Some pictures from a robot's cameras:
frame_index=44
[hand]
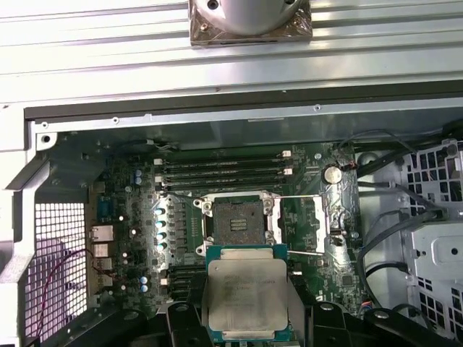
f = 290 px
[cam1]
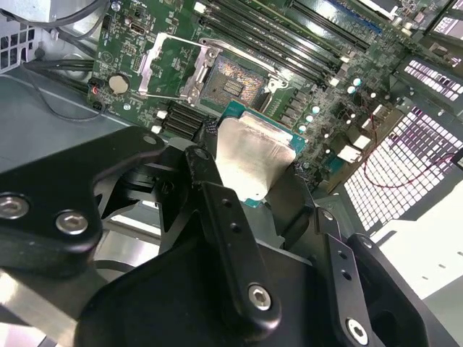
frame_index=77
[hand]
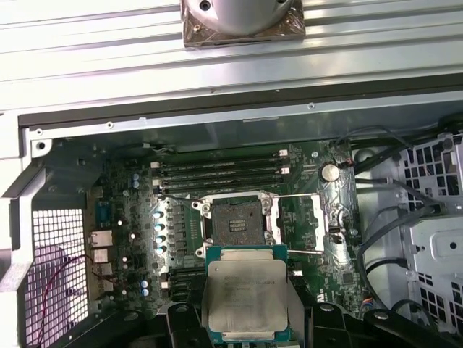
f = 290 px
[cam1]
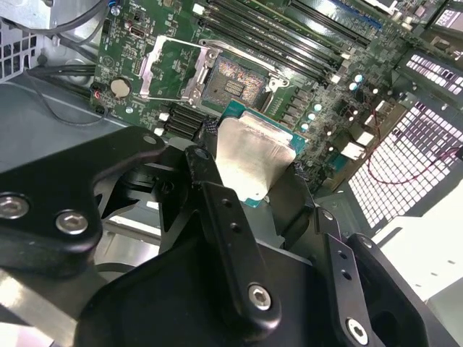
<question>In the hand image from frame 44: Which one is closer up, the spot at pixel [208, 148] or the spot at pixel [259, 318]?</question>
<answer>spot at pixel [259, 318]</answer>
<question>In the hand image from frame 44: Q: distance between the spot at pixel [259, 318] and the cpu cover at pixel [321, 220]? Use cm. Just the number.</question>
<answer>19.5</answer>
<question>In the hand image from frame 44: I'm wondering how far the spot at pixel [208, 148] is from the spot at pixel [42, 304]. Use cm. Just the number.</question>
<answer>21.7</answer>
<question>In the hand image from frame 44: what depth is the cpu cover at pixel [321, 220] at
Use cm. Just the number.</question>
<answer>32.7</answer>
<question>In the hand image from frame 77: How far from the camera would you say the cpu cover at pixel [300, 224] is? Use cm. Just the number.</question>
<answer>33.5</answer>
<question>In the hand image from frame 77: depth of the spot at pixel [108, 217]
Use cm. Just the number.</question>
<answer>33.6</answer>
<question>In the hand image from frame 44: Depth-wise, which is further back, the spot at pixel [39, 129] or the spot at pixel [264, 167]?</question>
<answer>spot at pixel [264, 167]</answer>
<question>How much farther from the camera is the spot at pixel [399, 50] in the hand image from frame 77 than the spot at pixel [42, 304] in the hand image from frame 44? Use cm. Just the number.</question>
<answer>13.3</answer>
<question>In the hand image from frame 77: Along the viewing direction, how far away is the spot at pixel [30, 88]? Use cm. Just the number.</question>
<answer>37.1</answer>
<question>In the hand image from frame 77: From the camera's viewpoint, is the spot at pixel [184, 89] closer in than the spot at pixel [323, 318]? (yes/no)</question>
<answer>No.</answer>
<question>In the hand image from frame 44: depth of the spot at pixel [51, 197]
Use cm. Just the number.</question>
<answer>25.2</answer>
